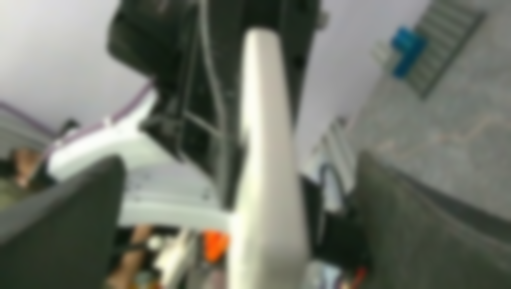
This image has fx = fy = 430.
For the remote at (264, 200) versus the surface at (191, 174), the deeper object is the surface at (191, 174).
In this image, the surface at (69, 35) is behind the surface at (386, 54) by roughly 9.8 centimeters.
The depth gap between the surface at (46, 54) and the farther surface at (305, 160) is 11.7 centimeters.
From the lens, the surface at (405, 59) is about 60.3 centimeters away.
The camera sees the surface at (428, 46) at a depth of 59.0 centimeters.
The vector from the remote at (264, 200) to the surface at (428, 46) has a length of 53.4 centimeters.
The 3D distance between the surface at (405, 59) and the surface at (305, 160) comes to 31.1 centimeters.
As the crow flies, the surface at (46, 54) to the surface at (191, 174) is 40.4 centimeters.
